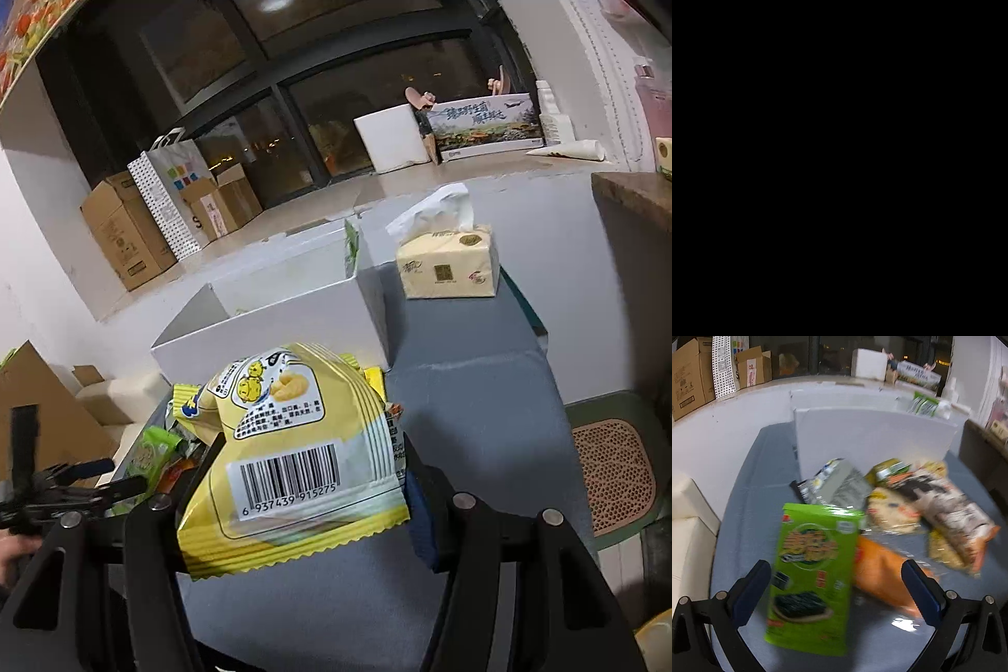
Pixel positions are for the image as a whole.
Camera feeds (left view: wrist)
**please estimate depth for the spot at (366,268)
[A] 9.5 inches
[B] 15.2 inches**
[B] 15.2 inches

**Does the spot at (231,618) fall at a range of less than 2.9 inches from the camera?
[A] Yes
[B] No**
[B] No

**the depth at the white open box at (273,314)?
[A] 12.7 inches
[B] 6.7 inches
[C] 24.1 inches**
[A] 12.7 inches

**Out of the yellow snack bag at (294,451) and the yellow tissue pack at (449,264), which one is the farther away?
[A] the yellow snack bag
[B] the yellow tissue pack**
[B] the yellow tissue pack

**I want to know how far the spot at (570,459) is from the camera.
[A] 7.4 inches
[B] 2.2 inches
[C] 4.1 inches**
[A] 7.4 inches

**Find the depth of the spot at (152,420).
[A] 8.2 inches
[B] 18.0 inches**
[B] 18.0 inches

